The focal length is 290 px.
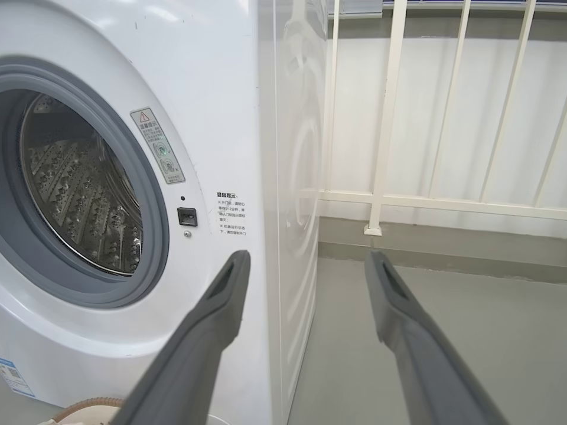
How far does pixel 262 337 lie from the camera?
0.356 metres

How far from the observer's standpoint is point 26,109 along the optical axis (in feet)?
1.373

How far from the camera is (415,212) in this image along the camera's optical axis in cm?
117.8

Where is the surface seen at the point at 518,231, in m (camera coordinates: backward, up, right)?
(-1.117, -0.078, 0.952)

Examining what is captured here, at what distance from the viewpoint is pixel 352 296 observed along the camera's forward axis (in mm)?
878

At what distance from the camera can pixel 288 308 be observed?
0.437 meters

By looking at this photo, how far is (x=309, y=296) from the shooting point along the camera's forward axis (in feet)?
2.164

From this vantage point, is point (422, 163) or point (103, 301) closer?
point (103, 301)

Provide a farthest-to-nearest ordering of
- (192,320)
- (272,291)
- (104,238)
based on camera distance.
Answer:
(104,238) → (272,291) → (192,320)

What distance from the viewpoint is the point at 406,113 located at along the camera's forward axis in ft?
3.309

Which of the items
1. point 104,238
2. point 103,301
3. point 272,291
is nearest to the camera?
point 272,291

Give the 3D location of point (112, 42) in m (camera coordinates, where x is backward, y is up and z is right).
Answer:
(-0.263, 0.155, -0.156)

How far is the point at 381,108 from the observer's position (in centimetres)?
99.7

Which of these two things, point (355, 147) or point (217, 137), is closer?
point (217, 137)

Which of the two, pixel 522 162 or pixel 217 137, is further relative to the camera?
pixel 522 162

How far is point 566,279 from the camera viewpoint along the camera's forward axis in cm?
92.2

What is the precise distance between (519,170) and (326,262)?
2.540ft

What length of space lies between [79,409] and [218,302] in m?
0.560

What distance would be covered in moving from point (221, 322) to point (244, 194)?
21.9 cm

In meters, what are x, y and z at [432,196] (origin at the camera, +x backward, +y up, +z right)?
(-1.040, 0.059, 0.545)

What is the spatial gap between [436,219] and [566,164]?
1.584 feet

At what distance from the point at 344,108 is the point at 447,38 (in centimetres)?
39.5

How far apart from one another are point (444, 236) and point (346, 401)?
785 millimetres
